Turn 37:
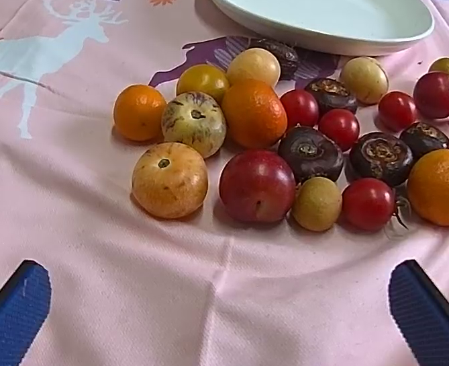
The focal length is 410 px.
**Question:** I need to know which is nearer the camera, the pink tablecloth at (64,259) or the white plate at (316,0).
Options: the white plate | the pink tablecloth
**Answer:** the pink tablecloth

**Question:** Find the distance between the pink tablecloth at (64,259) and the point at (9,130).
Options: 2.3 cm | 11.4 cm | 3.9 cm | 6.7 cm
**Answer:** 11.4 cm

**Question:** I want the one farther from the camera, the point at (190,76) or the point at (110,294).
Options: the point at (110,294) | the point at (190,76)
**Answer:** the point at (190,76)

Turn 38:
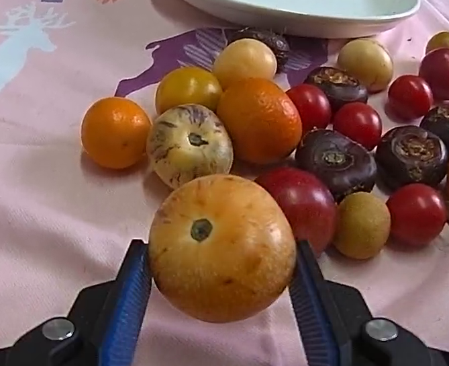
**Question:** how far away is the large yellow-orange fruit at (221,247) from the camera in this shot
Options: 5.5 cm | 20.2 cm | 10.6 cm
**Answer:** 10.6 cm

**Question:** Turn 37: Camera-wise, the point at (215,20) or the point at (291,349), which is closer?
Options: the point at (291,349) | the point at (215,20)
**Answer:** the point at (291,349)

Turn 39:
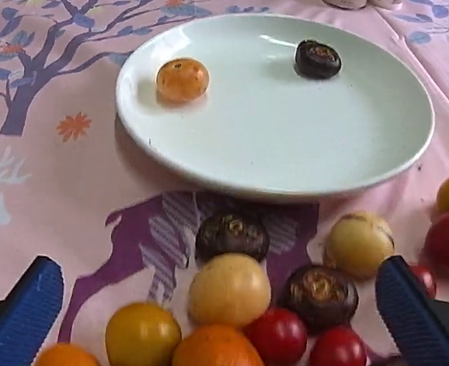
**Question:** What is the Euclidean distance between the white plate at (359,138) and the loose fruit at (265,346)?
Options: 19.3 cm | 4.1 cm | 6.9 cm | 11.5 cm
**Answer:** 19.3 cm

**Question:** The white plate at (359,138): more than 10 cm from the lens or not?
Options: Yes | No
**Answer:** Yes

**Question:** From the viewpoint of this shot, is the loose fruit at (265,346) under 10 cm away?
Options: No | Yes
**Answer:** No

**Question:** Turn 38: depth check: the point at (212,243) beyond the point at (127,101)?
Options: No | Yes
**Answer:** No

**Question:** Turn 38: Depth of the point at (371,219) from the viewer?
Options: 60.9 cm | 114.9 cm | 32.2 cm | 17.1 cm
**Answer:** 17.1 cm

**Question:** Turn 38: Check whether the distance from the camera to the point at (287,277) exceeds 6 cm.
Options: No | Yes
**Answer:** Yes

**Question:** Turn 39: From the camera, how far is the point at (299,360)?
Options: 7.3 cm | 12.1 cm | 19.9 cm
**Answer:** 19.9 cm

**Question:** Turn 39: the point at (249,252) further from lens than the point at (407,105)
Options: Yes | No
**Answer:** No

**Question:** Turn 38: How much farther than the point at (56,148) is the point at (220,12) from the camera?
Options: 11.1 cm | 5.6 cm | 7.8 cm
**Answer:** 7.8 cm

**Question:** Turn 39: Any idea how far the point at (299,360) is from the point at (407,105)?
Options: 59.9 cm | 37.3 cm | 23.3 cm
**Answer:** 23.3 cm

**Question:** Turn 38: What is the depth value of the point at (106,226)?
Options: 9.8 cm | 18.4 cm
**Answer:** 18.4 cm

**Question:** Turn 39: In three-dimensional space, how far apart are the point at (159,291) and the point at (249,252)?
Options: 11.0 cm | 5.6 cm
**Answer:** 5.6 cm

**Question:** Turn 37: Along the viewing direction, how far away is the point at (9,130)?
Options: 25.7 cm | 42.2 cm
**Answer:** 25.7 cm

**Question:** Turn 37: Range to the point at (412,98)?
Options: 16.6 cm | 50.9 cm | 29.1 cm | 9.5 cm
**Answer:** 29.1 cm

